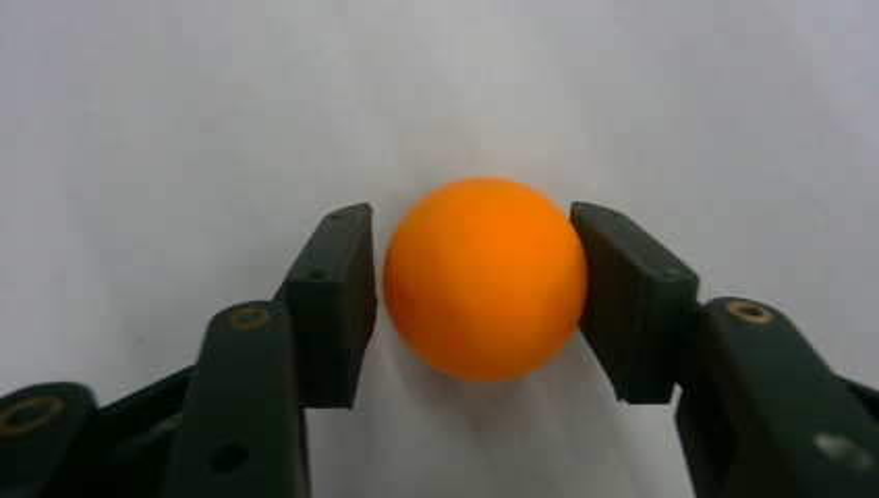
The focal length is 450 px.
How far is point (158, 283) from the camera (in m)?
0.11
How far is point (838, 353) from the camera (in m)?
0.11
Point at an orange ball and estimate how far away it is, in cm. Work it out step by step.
Position in the image: (486, 258)
Edges: (384, 280), (585, 280)
Size in the image = 585 - 384 = 201 px
Actual size ≈ 3.8 cm
Depth = focal length · actual size / size in the image = 450 · 3.8 / 201 = 8.5 cm
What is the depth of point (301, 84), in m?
0.12
